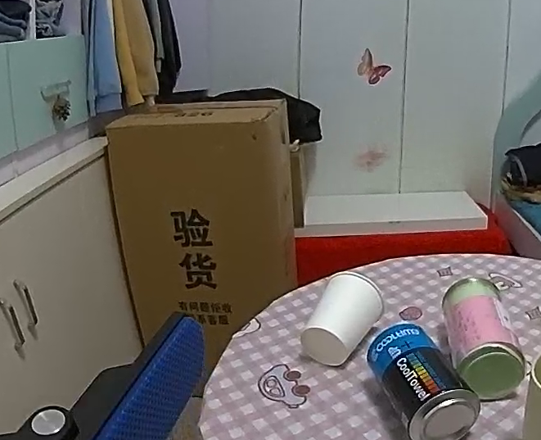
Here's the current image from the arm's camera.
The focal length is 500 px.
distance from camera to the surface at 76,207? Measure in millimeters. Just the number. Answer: 1133
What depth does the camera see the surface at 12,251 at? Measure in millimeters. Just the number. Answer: 878
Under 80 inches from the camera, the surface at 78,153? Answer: Yes
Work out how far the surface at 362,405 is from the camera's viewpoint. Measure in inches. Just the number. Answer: 17.7
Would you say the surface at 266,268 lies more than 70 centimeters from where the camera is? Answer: Yes
